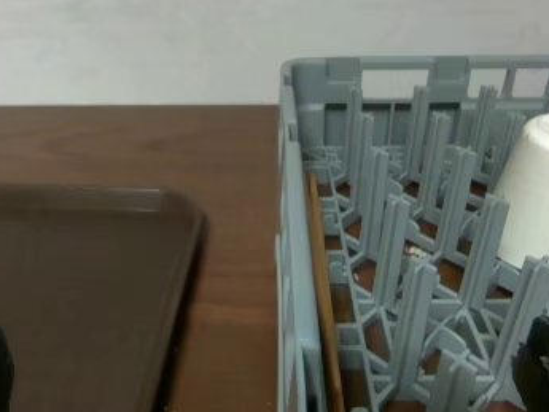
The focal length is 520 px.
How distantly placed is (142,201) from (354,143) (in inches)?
7.27

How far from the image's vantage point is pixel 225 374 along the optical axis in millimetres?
297

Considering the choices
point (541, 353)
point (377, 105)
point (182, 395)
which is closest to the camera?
point (541, 353)

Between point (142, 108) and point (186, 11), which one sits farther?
point (142, 108)

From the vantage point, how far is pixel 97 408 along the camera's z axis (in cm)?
27.7

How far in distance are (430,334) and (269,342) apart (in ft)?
0.306

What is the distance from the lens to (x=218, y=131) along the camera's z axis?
1.828 ft

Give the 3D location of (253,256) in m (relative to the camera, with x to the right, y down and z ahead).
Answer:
(-0.016, 0.037, 0.384)

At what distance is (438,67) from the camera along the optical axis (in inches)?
17.93

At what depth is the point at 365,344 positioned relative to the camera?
0.985 feet

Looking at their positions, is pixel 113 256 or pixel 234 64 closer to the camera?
pixel 113 256

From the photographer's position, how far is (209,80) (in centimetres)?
60.4

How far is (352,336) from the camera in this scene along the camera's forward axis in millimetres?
303

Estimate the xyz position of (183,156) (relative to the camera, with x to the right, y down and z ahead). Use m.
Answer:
(-0.091, -0.050, 0.513)

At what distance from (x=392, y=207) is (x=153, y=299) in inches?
6.63

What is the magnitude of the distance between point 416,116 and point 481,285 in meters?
0.177

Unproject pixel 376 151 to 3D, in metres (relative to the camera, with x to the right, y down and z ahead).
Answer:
(0.062, -0.033, 0.317)

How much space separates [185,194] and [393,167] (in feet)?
0.612

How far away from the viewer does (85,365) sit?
0.300 m

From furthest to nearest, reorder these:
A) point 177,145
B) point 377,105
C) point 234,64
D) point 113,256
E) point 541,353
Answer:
point 234,64 → point 177,145 → point 377,105 → point 113,256 → point 541,353

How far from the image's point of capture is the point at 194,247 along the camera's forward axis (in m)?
0.383

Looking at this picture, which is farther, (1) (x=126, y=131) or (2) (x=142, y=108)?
(2) (x=142, y=108)

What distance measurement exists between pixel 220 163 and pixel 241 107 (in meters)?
0.135
